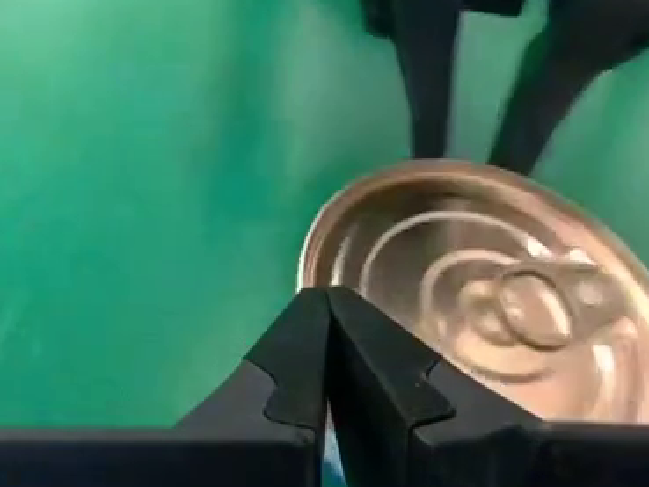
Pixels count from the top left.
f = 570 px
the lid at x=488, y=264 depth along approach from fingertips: 2.4 cm
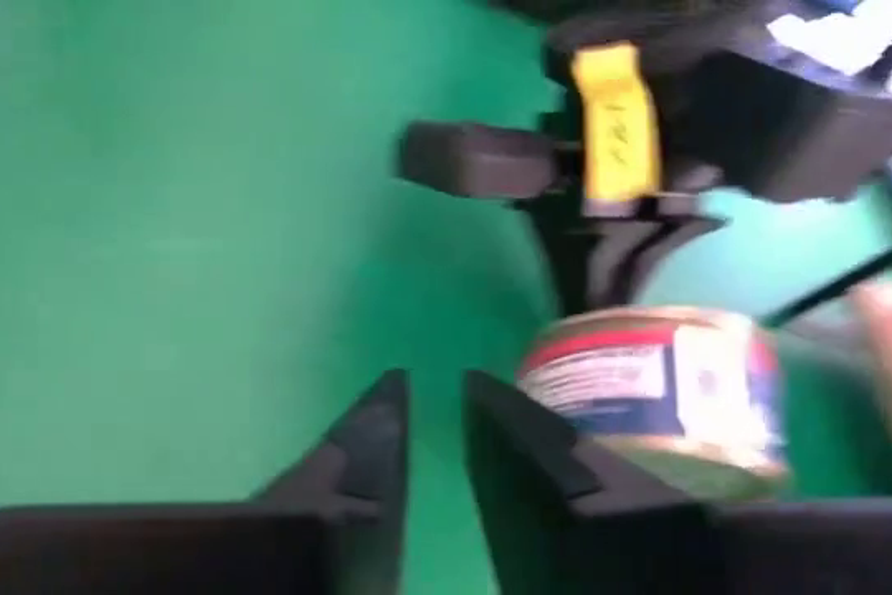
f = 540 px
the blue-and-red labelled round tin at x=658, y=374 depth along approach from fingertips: 2.8 cm
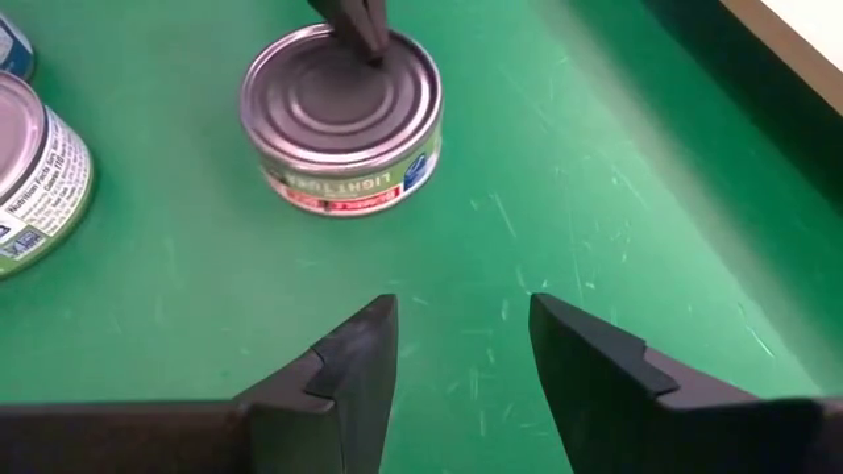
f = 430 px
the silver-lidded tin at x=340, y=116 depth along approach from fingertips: 8.0 cm
